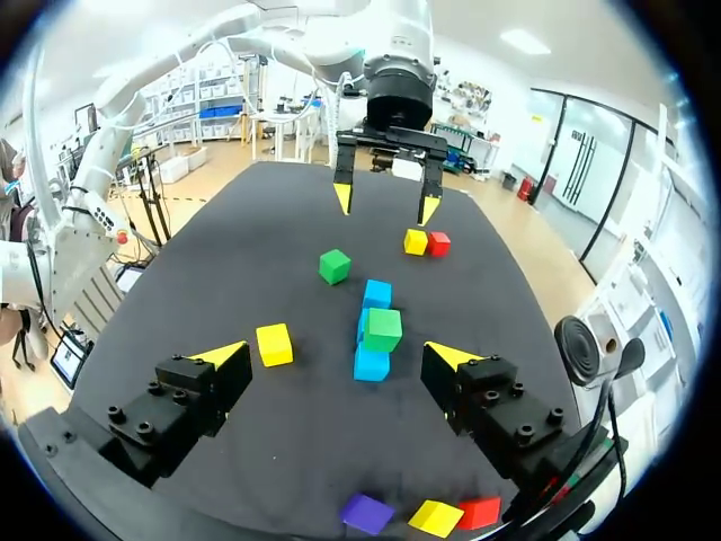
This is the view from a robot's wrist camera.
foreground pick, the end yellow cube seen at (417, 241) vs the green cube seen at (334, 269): green cube
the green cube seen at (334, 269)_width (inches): 1.7
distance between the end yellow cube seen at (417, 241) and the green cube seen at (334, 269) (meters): 0.159
